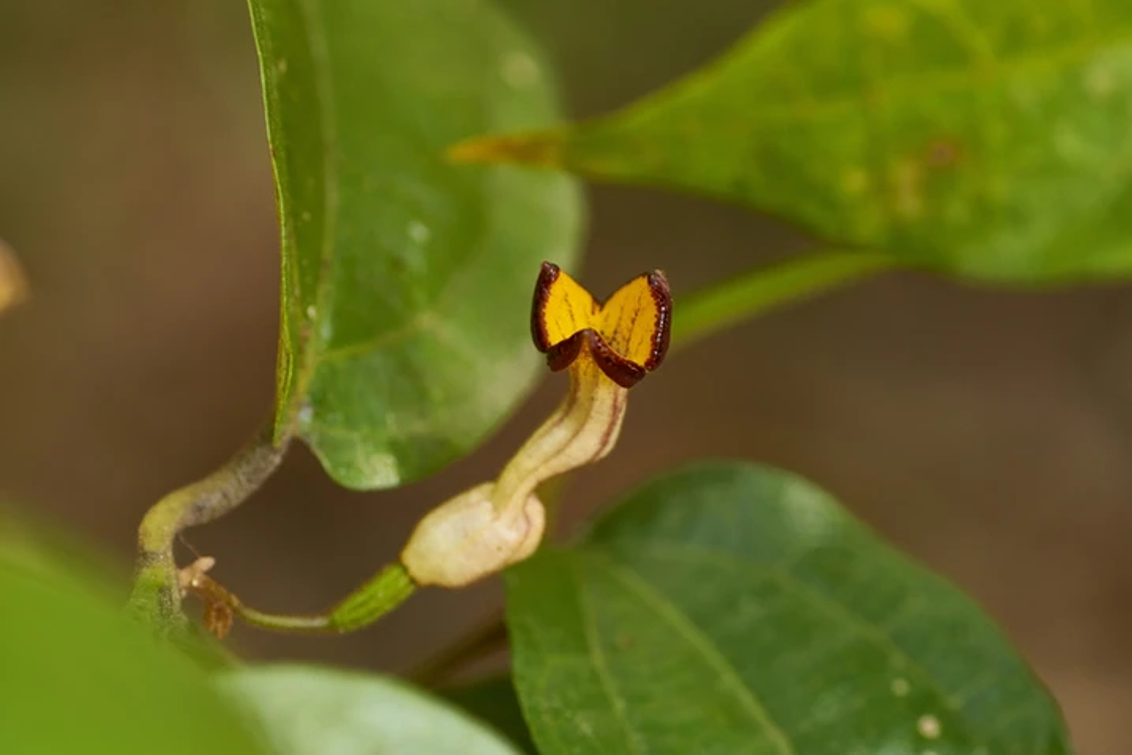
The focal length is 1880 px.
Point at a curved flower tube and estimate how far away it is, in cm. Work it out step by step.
Position in the image: (507, 499)
Edge pixels: (213, 632), (668, 305)
Apparent size = √((668 - 213)² + (632 - 305)²) = 560 px
Physical size ≈ 3.8 cm
Distance = focal length × physical size / apparent size = 1880 × 3.8 / 560 = 12.8 cm
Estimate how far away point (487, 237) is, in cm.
15.9
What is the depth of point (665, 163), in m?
0.15
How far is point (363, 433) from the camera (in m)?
0.14
